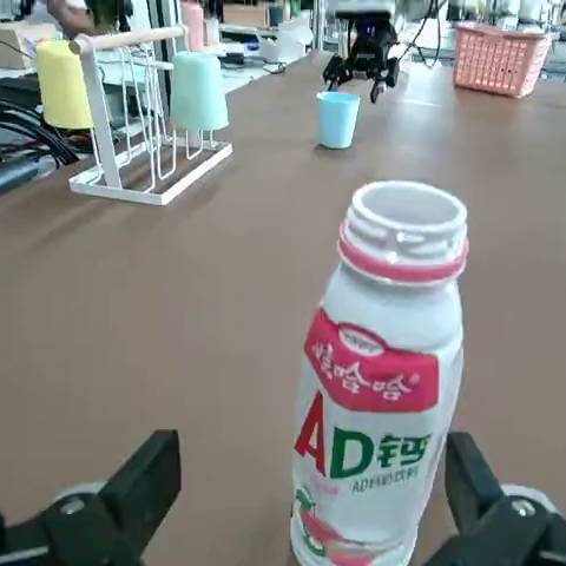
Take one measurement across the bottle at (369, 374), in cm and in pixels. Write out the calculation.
Physical span ≈ 5.9 cm
Endpoints: (301, 368), (462, 383)
Span in pixels = sqrt((462 - 301)^2 + (383 - 368)^2) = 162 px
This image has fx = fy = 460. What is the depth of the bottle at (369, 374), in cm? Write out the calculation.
Depth = focal length * physical span / span in pixels = 460 * 5.9 / 162 = 16.8 cm
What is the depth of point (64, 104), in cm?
53.4
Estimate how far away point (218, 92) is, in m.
0.586
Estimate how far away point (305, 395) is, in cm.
17.6
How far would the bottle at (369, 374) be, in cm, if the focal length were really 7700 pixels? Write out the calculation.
Depth = focal length * physical span / span in pixels = 7700 * 5.9 / 162 = 280.4 cm
